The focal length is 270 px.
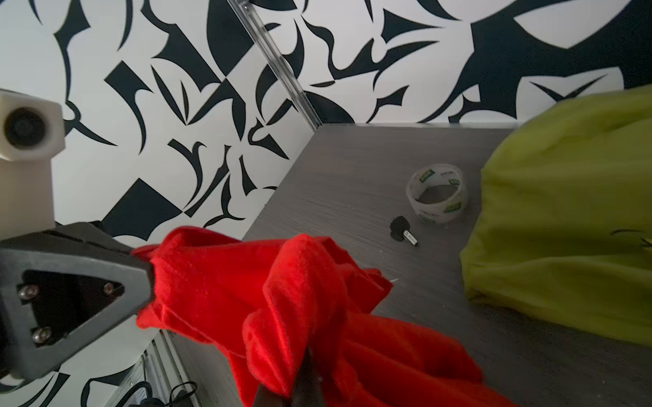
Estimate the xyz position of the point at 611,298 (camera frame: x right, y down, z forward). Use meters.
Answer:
(0.255, 0.080, 0.287)

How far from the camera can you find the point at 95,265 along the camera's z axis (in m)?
0.122

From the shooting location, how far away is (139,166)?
1.942ft

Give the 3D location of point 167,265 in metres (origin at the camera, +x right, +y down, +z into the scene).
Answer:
(-0.080, 0.029, 0.128)

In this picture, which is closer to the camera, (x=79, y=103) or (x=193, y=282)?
(x=193, y=282)

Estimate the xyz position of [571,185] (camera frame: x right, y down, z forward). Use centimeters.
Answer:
(26.9, -2.0, 34.3)

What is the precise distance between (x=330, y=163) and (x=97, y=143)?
548 mm

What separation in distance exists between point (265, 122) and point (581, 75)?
0.665 meters

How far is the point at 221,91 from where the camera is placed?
0.692 m

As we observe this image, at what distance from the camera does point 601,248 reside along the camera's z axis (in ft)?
1.057

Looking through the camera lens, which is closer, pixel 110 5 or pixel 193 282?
pixel 193 282

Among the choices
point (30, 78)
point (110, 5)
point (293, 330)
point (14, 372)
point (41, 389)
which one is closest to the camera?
point (293, 330)

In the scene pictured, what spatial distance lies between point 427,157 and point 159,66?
62.9 centimetres

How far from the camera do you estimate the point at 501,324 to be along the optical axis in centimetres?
37.6

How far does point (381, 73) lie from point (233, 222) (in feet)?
1.803

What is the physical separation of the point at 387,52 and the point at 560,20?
264 mm

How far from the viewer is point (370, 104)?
0.734 m

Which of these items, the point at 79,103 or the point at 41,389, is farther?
the point at 41,389

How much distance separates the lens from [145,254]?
0.458ft

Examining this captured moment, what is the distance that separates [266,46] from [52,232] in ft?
2.401

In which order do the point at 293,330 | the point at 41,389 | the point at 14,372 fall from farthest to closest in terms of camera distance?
the point at 41,389 → the point at 14,372 → the point at 293,330

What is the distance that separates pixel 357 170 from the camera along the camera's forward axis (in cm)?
67.0

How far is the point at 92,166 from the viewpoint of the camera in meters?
0.529
